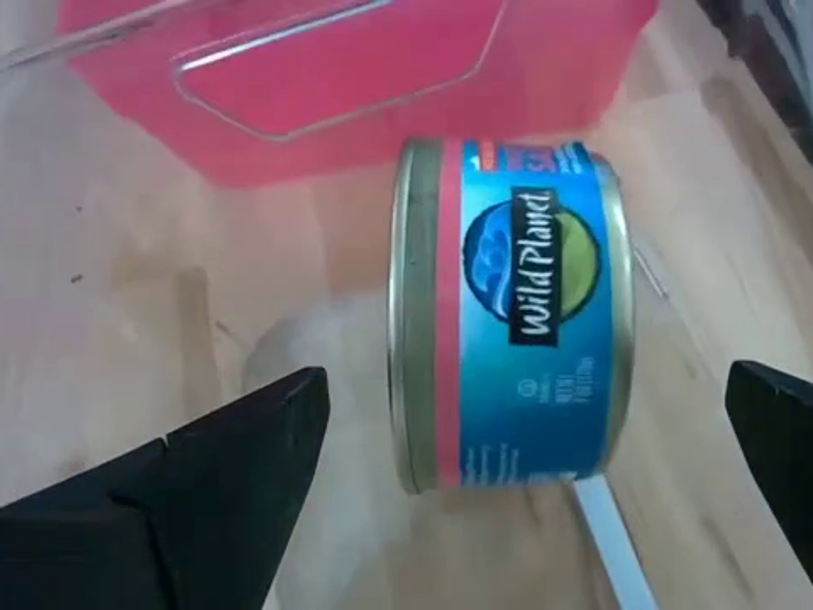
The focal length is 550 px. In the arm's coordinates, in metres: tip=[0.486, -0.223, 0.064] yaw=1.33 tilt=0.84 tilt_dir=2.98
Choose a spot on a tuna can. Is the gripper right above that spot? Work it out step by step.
Tuna can: at (508, 314)
Going straight down, the gripper lands at: (541, 393)
Gap right in the image ≈ -0.005 m
Gap up in the image ≈ 0.010 m
Image right, in the arm's axes = (cos(yaw), sin(yaw)) = (cos(1.33), sin(1.33)) = (0.238, 0.971)
Image up, in the arm's axes = (-sin(yaw), cos(yaw)) = (-0.971, 0.238)
Move = gap right * image right + gap up * image up = -0.005 * (0.238, 0.971) + 0.010 * (-0.971, 0.238) = (-0.011, -0.002) m
Target = tip + move = (0.486, -0.223) + (-0.011, -0.002) = (0.475, -0.225) m
Length of the move = sqrt((-0.011)^2 + (-0.002)^2) = 0.011 m
Lined up (within 0.02 m)? 0.011 < 0.02, so yes
